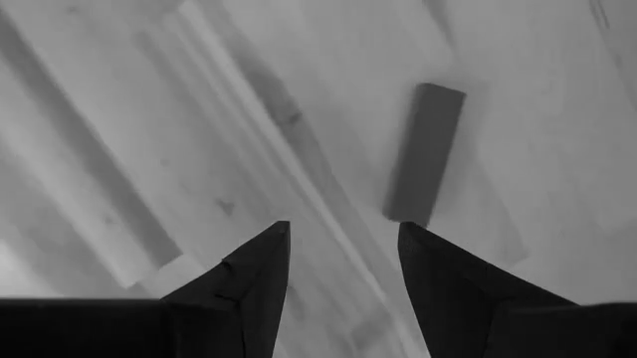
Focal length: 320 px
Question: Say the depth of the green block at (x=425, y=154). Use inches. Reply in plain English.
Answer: The camera is 6.8 inches from the green block at (x=425, y=154).

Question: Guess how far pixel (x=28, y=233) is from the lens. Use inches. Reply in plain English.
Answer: Roughly 7.4 inches.

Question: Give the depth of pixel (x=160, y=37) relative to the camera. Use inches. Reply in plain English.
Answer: About 6.8 inches.

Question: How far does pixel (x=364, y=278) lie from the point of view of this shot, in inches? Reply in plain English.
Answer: 7.8 inches.

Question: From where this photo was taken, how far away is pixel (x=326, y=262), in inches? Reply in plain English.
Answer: Estimated at 7.7 inches.

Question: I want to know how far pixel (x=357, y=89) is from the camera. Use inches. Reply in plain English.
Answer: About 7.1 inches from the camera.

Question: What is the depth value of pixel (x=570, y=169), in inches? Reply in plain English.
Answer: I'd estimate 7.5 inches.

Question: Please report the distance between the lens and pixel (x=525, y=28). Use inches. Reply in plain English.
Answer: Looks like 6.9 inches.

